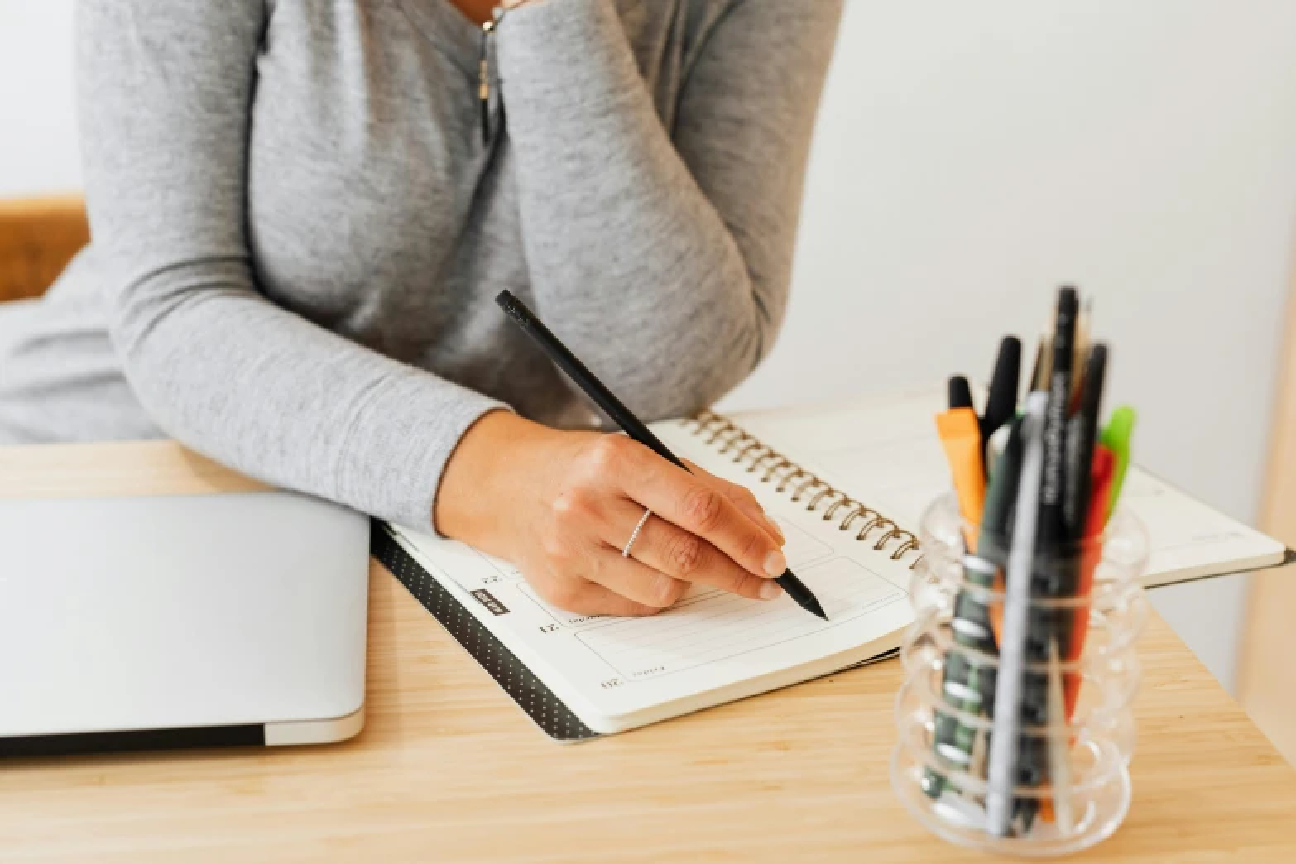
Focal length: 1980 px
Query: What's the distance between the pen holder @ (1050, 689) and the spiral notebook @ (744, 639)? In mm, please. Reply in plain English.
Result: A string stretched from the pen holder @ (1050, 689) to the spiral notebook @ (744, 639) would measure 143 mm.
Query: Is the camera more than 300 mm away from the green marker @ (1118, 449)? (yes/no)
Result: Yes.
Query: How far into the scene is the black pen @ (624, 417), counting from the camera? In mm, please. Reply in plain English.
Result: The range from the camera to the black pen @ (624, 417) is 739 mm.
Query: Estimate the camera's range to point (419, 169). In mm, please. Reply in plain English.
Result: The estimated depth of point (419, 169) from the camera is 932 mm.
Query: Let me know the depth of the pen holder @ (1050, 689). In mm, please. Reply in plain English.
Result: The z-distance from the camera to the pen holder @ (1050, 689) is 591 mm.
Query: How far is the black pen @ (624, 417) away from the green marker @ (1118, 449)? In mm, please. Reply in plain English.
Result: A straight line from the black pen @ (624, 417) to the green marker @ (1118, 449) would be 219 mm long.
